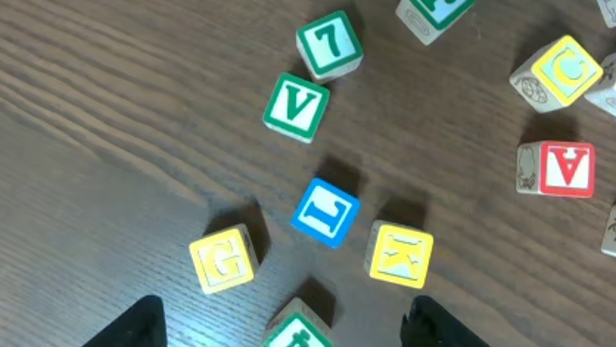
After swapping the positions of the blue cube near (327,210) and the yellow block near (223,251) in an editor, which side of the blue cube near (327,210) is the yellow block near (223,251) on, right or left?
Right
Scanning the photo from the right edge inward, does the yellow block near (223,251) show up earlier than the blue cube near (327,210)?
No
